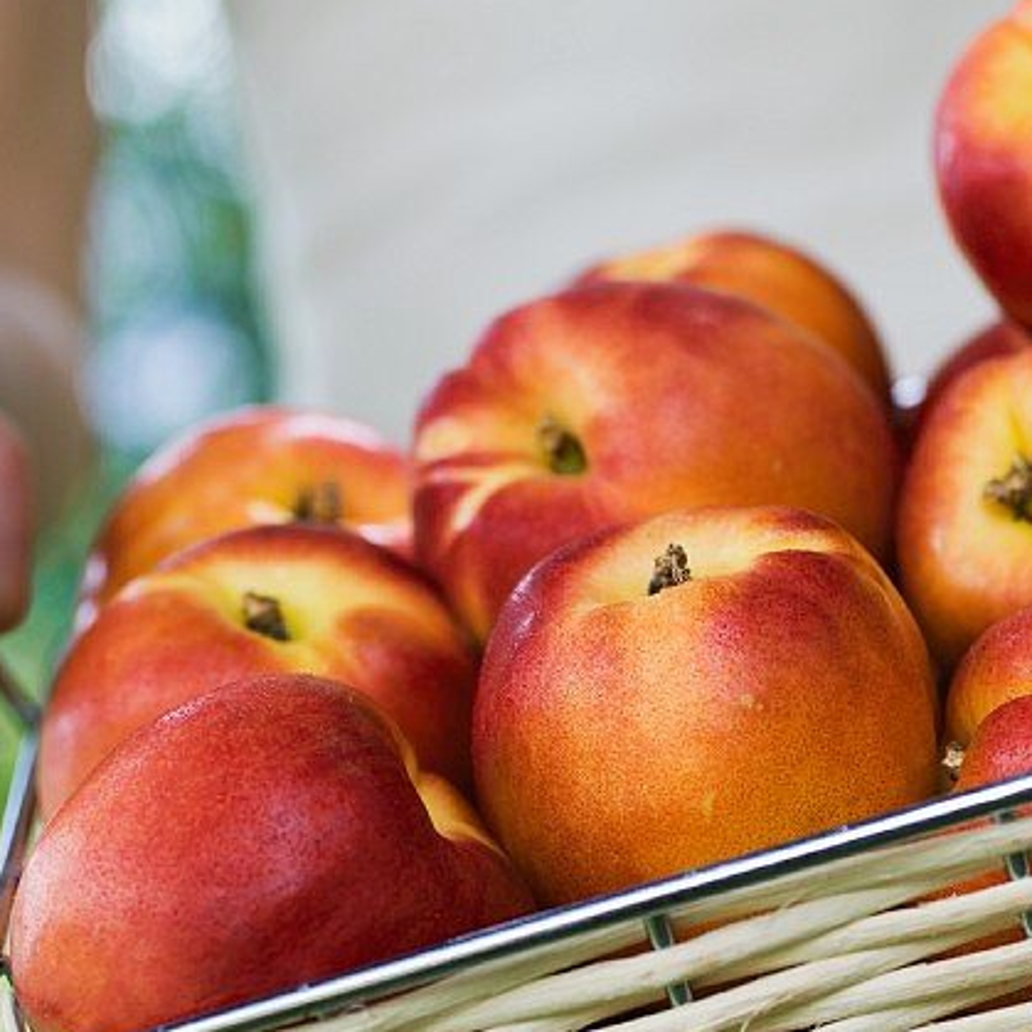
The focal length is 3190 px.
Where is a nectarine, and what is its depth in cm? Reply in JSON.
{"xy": [242, 865], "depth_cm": 47.2}
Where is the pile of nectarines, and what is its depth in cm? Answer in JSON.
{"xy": [698, 530], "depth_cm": 52.8}
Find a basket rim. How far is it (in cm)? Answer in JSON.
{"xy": [429, 959], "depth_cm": 42.1}
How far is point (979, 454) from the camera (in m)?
0.568
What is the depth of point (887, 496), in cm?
59.8
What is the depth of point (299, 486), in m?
0.659
